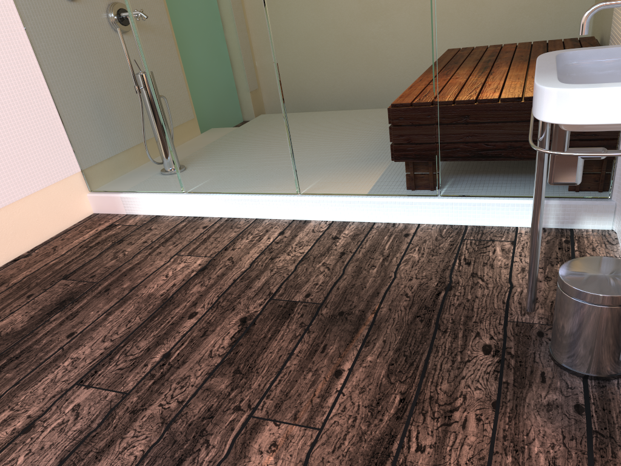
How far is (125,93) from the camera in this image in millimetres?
2736

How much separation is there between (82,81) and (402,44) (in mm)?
1682

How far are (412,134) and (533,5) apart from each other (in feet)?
2.13

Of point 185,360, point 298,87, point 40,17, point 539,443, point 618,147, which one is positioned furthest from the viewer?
point 40,17

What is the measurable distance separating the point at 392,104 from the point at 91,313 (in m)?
1.51

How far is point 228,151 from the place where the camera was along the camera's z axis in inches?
106

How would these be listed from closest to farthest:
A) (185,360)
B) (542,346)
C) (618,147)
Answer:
1. (542,346)
2. (185,360)
3. (618,147)

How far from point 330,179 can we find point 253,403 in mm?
1314

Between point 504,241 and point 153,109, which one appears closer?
point 504,241

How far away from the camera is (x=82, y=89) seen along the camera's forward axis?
2817 millimetres

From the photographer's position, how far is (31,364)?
6.17 feet

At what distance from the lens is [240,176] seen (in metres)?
2.75

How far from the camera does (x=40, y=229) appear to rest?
289cm

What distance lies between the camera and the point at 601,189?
85.2 inches

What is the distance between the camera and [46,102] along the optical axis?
9.47ft

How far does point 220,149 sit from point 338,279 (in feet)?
3.35

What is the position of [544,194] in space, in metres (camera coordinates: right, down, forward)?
(0.65, -0.17, 1.50)

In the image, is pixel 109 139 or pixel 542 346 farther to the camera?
pixel 109 139

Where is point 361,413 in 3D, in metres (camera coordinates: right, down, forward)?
(0.14, 0.44, 1.47)

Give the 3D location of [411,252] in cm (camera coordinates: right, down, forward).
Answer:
(42, -1, 226)

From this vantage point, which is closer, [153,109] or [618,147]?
[618,147]

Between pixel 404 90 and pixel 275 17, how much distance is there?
24.8 inches

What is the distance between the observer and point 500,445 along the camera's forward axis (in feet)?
4.33
